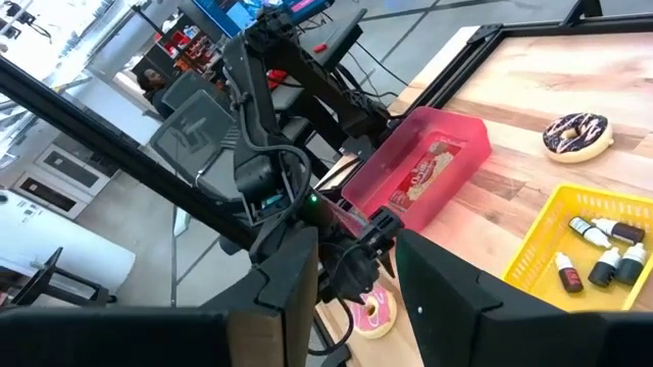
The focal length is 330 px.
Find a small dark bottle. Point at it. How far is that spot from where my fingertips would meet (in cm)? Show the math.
Where the fingertips would meet: pixel (359, 242), depth ≈ 10.9 cm
Small dark bottle: pixel (569, 278), depth ≈ 38.4 cm
Ahead = object depth - fingertip depth = 38.4 - 10.9 = 27.5 cm
Right of the fingertips ≈ 27.4 cm
Down from the fingertips ≈ 9.0 cm
Total distance = √(ahead² + right² + down²) = √(27.5² + 27.4² + 9.0²) = 39.8 cm
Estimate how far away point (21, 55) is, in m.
3.894
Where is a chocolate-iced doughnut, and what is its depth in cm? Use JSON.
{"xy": [576, 137], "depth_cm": 47.4}
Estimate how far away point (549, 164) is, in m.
0.507
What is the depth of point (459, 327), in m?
0.066
